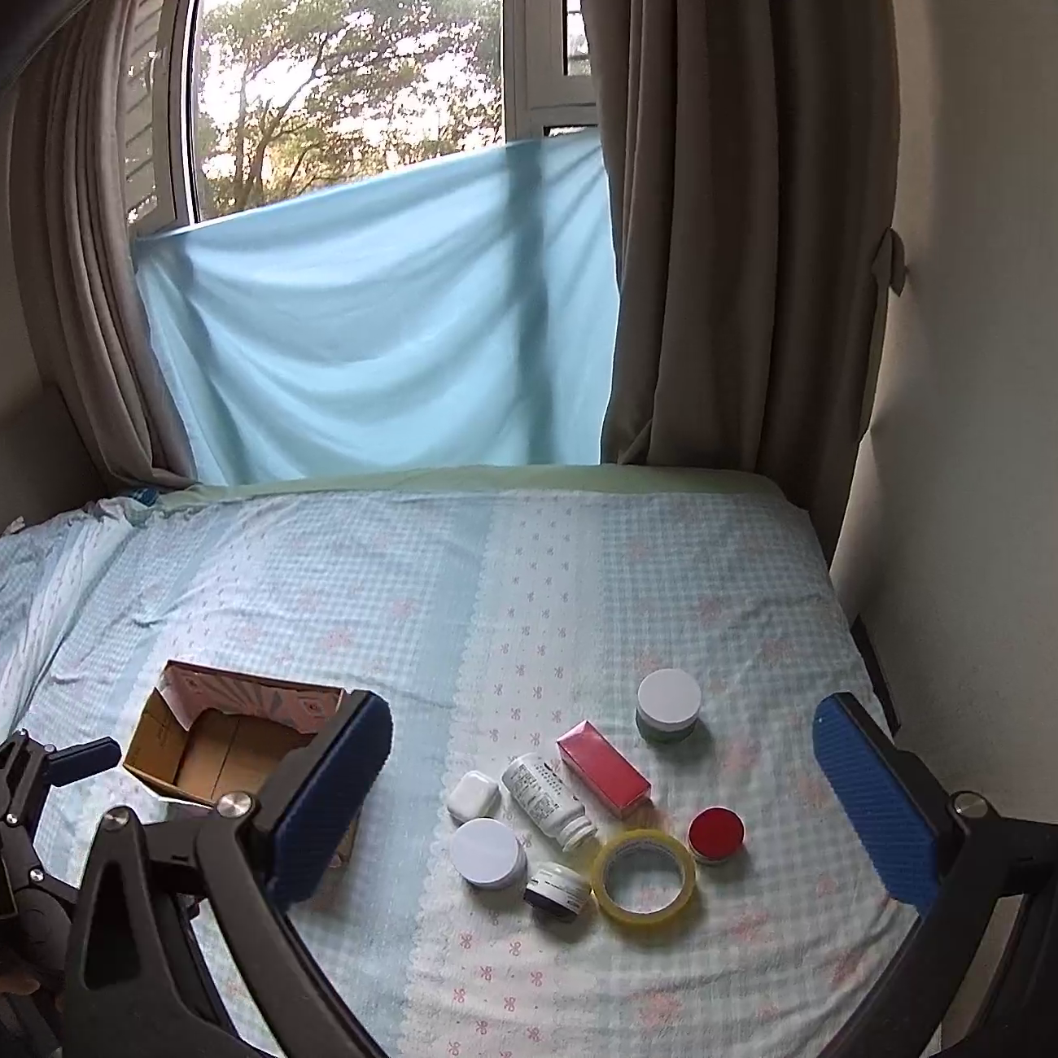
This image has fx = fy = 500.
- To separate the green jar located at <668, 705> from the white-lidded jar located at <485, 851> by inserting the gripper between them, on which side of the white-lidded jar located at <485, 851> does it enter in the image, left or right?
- right
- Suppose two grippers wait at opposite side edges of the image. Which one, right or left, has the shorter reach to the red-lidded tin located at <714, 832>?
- right
